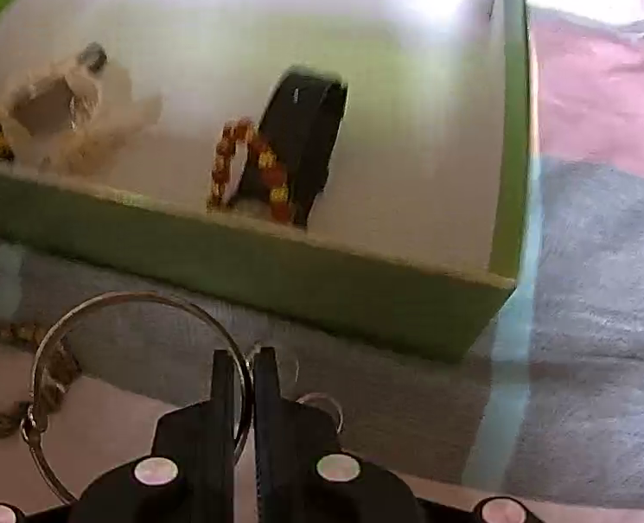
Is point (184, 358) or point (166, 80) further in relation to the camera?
point (166, 80)

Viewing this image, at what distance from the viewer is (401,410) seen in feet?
0.61

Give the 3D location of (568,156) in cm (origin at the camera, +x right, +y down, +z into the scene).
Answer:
(12.1, -4.9, 23.6)

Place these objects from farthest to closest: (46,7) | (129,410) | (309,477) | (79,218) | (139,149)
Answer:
(46,7) > (139,149) > (129,410) > (79,218) > (309,477)

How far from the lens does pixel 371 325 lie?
0.18 m

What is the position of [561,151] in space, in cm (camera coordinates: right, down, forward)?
(11.8, -5.1, 23.7)

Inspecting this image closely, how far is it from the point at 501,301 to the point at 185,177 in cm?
15.3

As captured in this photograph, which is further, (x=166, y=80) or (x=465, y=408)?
(x=166, y=80)

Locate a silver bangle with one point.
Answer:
(82, 326)

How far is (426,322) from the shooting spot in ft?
0.54

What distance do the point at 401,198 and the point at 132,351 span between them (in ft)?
0.42

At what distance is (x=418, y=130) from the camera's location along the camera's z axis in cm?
24.3

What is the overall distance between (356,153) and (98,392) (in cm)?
15.1

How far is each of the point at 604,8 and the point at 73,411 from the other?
376 mm

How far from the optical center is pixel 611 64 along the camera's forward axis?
0.860ft

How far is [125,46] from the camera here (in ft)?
0.91

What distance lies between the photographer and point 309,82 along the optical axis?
19.1 centimetres

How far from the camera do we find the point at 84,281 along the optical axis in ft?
0.67
